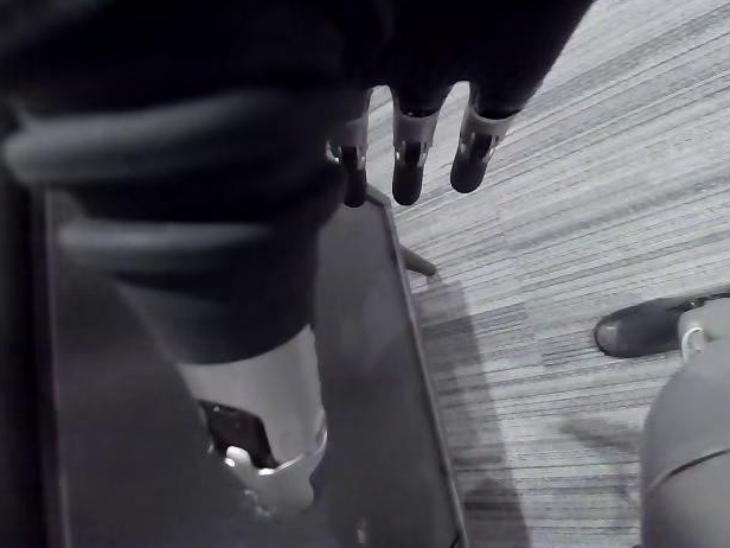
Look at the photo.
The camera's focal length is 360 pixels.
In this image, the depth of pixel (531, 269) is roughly 603 mm.
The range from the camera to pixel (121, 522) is 126 mm.
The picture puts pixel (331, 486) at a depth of 231 mm.
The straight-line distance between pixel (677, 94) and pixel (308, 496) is 744 mm.
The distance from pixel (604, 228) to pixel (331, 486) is 554 mm.
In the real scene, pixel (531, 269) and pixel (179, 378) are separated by 573 mm, point to point.
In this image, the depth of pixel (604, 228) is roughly 563 mm.
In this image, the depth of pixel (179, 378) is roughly 165 mm.
